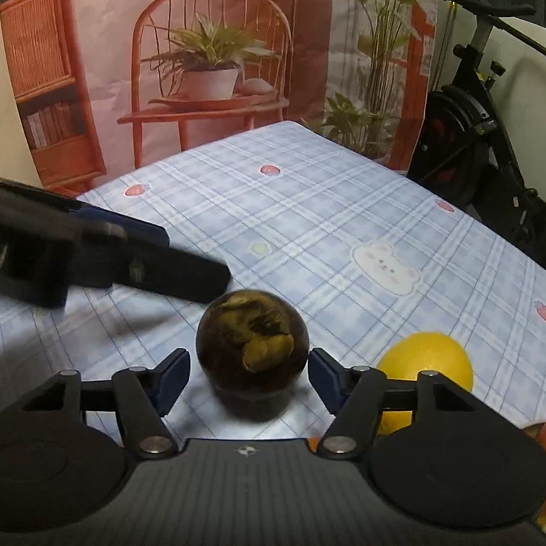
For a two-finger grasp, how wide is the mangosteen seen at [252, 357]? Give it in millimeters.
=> It measures about 48 mm.
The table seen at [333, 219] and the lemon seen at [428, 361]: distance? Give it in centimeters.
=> Best guess: 19.2 cm.
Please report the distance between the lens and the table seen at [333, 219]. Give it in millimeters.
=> The table seen at [333, 219] sits about 291 mm away.
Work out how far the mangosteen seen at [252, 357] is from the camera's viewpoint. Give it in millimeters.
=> The depth is 119 mm.
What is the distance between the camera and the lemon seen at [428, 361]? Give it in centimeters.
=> It's about 12.4 cm away.
